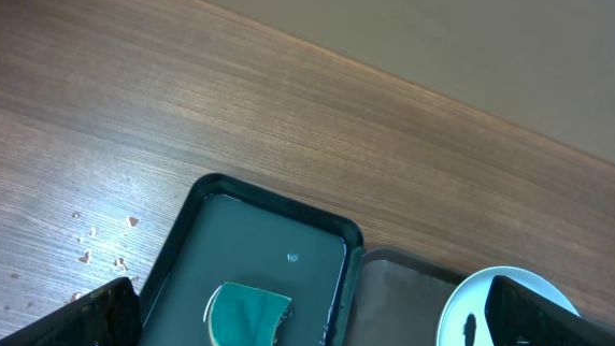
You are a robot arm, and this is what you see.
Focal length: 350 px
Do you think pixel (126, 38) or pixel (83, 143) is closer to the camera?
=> pixel (83, 143)
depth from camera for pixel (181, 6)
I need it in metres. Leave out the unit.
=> 0.510
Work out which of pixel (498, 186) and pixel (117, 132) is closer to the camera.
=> pixel (117, 132)
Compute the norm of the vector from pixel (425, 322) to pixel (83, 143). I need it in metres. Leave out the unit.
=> 0.429
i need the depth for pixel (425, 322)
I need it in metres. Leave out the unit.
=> 0.377
